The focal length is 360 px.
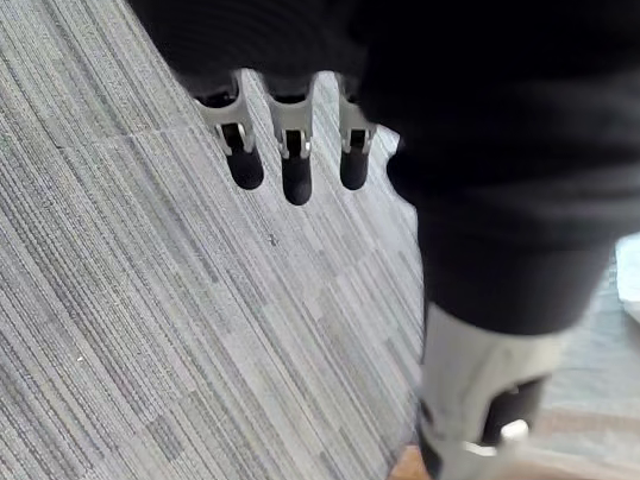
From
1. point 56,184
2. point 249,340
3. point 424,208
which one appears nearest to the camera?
point 424,208

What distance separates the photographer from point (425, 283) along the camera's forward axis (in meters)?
0.071

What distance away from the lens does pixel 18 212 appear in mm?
535

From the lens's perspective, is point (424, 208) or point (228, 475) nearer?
point (424, 208)

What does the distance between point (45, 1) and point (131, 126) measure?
248mm

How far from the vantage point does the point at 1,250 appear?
1.677ft

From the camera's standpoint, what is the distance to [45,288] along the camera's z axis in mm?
532

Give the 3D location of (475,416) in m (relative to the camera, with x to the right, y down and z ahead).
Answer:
(0.029, 0.032, 0.065)

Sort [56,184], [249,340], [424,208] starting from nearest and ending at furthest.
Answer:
[424,208]
[56,184]
[249,340]

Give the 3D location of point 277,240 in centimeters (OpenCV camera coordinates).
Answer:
(-9.9, 0.1, 85.2)

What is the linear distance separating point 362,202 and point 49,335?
0.842 m

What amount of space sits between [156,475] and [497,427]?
0.649 meters

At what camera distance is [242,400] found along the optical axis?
2.232 ft

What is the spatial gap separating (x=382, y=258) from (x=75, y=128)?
2.693 feet

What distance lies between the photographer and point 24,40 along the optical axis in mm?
606

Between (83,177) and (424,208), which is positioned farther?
(83,177)

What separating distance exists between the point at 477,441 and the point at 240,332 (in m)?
0.691

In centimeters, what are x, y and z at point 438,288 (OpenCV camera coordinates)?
(2.2, 0.9, 6.5)

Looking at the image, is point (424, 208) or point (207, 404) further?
point (207, 404)

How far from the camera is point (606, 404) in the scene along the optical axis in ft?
2.278

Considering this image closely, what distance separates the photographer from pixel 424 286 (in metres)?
0.072

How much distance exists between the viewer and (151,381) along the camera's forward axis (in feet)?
1.929

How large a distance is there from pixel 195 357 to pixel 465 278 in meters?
0.666
